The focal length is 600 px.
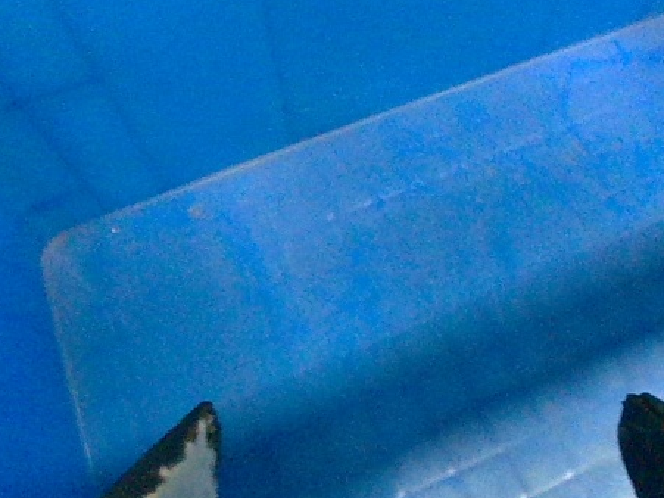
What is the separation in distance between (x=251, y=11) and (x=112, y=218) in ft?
0.390

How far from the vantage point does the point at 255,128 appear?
277 millimetres

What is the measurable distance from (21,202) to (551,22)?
256mm

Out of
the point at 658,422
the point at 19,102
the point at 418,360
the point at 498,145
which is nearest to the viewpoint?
the point at 658,422

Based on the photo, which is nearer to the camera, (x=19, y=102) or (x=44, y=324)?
(x=19, y=102)

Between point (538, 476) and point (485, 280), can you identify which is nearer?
point (538, 476)

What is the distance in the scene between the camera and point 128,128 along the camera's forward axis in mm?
248

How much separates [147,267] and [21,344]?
0.061 m

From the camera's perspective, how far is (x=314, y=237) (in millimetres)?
277

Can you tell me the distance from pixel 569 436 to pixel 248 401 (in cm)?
13.3

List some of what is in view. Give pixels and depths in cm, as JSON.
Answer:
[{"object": "box floor", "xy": [449, 245], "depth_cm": 27.3}]

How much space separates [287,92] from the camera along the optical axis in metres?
0.265

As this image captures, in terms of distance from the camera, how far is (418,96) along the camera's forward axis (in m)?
0.302

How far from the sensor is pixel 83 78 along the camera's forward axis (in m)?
0.219

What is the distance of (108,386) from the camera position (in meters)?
0.254

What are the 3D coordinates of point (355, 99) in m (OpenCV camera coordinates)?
(0.011, -0.070, 0.286)

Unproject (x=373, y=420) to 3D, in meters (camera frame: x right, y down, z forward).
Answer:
(0.017, 0.071, 0.242)

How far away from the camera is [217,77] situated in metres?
0.242
